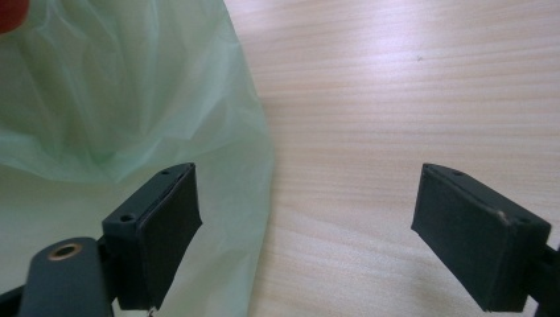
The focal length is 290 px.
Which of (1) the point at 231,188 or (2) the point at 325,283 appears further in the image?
(1) the point at 231,188

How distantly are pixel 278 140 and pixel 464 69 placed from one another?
0.412 ft

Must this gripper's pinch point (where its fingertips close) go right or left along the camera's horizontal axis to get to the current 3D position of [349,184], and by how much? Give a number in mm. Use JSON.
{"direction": "right", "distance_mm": 30}

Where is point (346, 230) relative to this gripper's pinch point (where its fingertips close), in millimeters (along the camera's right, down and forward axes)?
(25, 30, 34)

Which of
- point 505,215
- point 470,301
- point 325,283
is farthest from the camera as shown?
point 325,283

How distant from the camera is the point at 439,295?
0.388ft

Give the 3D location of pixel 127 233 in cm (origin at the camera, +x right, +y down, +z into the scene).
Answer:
(-3.4, 1.7, 6.3)

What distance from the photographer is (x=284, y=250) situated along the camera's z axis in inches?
6.00

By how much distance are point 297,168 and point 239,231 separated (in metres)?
0.052

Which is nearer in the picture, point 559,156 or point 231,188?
point 559,156

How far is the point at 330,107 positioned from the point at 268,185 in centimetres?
6.9

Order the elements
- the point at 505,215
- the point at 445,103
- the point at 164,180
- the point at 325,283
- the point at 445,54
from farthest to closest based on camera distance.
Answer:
the point at 445,54 > the point at 445,103 > the point at 325,283 > the point at 164,180 > the point at 505,215

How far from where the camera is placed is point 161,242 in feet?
0.241

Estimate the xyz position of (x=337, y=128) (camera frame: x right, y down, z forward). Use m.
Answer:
(0.037, -0.019, 0.186)

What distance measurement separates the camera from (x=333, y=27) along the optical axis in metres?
0.252

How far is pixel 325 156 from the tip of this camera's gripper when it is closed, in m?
0.067

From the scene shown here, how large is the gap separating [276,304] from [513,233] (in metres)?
0.108

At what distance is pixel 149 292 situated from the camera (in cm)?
6.8

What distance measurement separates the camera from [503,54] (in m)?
0.174

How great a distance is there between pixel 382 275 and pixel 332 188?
0.171 feet

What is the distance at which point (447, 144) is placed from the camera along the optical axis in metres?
0.154

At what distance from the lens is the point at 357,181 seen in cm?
16.0

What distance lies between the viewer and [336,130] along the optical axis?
0.185m

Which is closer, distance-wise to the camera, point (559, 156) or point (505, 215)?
point (505, 215)

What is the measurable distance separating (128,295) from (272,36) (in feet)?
0.850

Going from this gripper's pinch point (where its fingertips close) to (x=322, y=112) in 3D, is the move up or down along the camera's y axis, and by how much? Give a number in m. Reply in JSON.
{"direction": "up", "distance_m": 0.038}

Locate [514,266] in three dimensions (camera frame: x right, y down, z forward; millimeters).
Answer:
(53, 24, 64)
